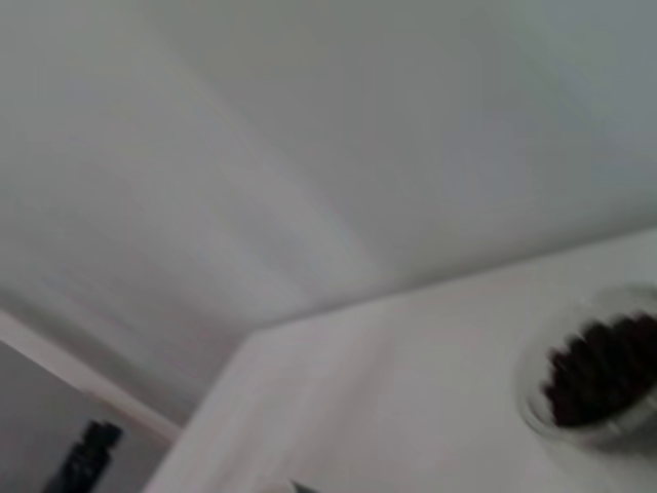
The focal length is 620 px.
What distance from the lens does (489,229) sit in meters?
0.527

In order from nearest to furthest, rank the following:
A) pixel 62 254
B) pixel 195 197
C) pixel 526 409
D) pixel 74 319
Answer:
pixel 526 409
pixel 195 197
pixel 62 254
pixel 74 319

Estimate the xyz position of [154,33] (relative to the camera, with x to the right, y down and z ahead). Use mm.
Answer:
(-152, -181, 528)

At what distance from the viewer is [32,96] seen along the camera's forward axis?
2.241 feet

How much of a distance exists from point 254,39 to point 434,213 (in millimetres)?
208

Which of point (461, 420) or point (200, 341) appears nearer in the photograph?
point (461, 420)

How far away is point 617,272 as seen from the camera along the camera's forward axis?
420 millimetres

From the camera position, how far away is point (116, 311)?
1.081 m

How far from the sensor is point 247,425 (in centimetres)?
69.5

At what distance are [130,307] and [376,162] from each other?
65.4 centimetres

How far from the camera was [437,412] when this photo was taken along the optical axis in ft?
1.509

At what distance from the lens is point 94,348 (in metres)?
1.314

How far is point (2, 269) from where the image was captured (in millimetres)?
1183

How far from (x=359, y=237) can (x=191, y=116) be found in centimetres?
20.0

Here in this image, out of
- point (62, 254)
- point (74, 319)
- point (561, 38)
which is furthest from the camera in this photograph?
point (74, 319)

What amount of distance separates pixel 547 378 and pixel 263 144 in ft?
1.168

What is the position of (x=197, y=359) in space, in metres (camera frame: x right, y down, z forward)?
(-0.241, 0.196, 1.089)

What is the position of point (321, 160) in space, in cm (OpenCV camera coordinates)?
(-1.2, -7.9, 55.9)

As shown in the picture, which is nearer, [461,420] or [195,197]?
[461,420]

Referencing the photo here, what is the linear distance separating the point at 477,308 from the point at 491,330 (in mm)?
35

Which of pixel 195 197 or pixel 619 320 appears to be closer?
pixel 619 320

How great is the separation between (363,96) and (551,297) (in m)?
0.206

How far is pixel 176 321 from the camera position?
0.999 meters
